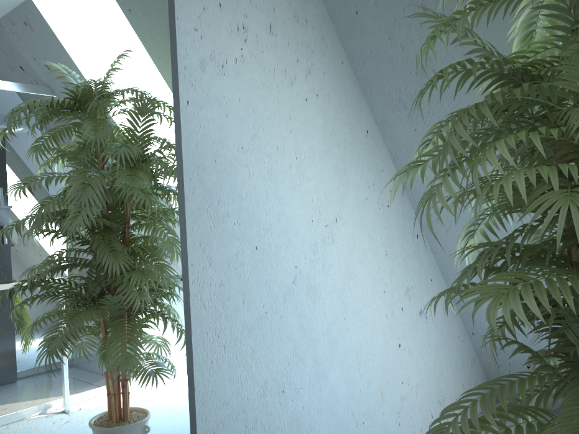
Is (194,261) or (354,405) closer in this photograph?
(194,261)

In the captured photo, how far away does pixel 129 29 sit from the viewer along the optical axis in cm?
155

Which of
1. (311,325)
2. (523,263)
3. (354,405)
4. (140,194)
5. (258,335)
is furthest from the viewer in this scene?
(354,405)

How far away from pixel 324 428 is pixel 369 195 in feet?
3.18

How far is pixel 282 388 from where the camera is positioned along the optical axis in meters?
1.94

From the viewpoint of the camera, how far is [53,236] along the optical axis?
137cm

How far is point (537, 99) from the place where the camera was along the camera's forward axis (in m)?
1.23

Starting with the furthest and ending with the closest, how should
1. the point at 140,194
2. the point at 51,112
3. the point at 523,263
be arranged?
the point at 140,194, the point at 51,112, the point at 523,263

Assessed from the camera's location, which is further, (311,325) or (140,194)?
(311,325)

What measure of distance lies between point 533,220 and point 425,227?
176cm

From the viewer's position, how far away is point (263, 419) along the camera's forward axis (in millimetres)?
1861

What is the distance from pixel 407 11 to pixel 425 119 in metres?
0.46

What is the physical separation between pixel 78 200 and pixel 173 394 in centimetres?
63

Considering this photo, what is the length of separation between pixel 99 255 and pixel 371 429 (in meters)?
1.45

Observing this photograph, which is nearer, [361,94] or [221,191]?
[221,191]

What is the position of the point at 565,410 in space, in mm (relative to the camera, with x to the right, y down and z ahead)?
(508, 357, 1011)

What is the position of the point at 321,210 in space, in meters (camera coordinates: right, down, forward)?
(0.12, -0.02, 2.14)

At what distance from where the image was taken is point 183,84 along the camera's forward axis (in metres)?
1.67

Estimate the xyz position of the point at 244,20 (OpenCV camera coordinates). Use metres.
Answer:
(-0.15, -0.67, 1.86)

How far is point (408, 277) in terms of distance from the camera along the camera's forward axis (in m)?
2.60

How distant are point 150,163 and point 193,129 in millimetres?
184

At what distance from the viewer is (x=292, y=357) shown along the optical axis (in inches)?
78.0

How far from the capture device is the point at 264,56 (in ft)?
6.34
